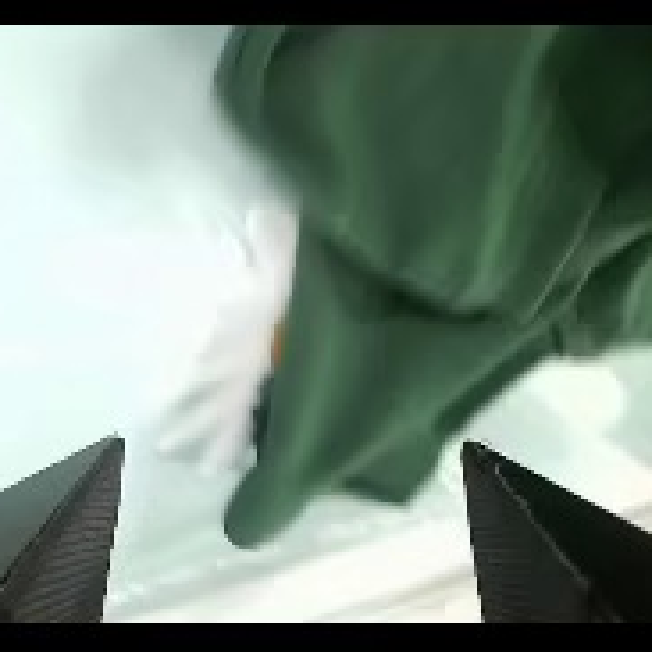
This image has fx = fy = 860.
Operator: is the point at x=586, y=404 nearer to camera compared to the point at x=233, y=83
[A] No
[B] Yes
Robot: [A]
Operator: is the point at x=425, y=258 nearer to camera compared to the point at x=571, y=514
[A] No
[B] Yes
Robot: [A]
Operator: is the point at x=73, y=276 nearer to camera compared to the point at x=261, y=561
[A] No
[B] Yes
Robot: [B]
